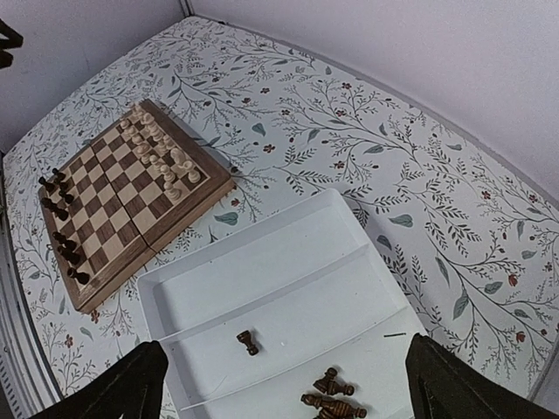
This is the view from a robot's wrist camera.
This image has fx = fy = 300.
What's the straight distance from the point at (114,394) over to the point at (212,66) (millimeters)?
630

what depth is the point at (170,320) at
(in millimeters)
323

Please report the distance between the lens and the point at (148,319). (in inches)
12.0

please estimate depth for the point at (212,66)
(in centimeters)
57.6

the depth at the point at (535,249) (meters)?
0.305

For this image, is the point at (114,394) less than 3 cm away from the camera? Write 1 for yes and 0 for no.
0

